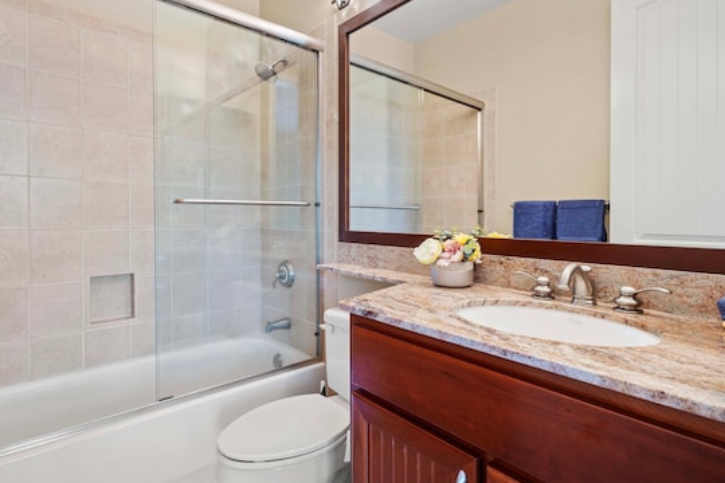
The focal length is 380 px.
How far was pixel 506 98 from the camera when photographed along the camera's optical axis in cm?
120

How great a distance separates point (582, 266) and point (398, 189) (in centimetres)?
79

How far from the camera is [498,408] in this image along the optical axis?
0.67 meters

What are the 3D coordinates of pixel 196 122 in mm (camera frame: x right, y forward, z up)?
(-788, 1767, 566)

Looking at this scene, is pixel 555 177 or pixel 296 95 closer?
pixel 555 177

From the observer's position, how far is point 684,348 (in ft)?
2.17

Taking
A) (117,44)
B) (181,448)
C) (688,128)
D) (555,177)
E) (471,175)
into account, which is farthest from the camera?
(117,44)

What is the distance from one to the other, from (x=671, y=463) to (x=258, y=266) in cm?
185

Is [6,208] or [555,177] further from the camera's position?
[6,208]

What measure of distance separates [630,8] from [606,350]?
34.4 inches

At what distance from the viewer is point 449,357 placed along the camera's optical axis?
0.75 metres

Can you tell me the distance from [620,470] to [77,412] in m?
2.17

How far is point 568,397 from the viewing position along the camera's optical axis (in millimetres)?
584

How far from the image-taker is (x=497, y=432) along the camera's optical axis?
67 cm

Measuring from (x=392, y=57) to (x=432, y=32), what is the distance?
0.72 feet

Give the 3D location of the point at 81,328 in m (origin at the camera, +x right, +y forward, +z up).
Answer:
(-1.41, 1.91, -0.43)

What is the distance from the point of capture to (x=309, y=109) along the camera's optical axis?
6.46ft

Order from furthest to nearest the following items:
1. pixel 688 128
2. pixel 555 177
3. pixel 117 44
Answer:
pixel 117 44, pixel 555 177, pixel 688 128

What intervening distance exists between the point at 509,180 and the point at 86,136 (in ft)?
6.52

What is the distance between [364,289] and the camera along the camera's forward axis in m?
1.71

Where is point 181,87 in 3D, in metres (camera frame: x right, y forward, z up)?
(-0.82, 1.69, 0.70)

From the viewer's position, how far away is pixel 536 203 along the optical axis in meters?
1.14
